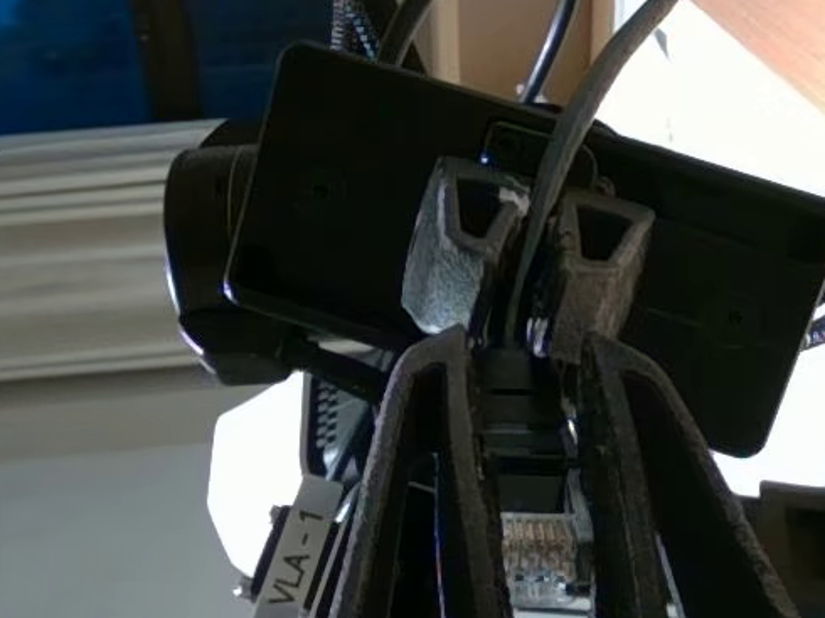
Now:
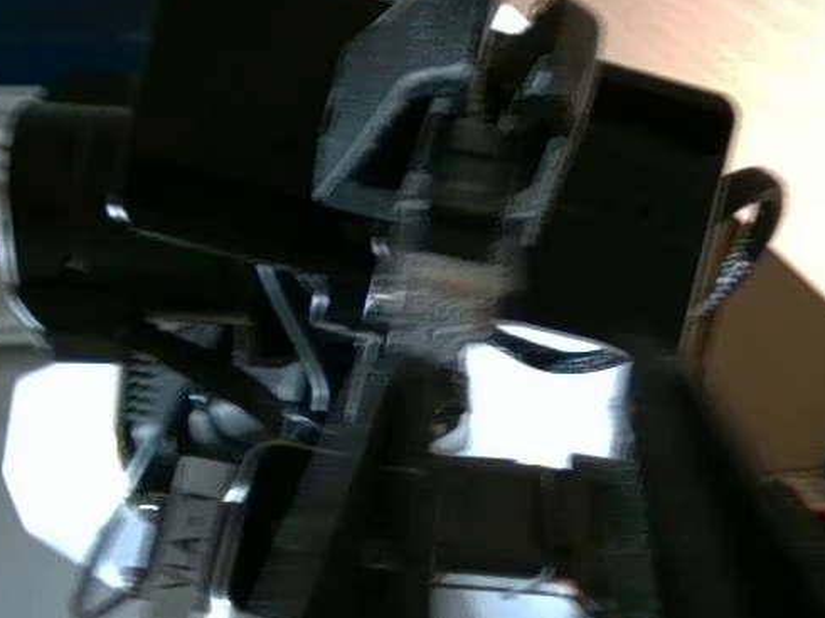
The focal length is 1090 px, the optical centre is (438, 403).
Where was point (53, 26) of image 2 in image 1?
[262, 57]
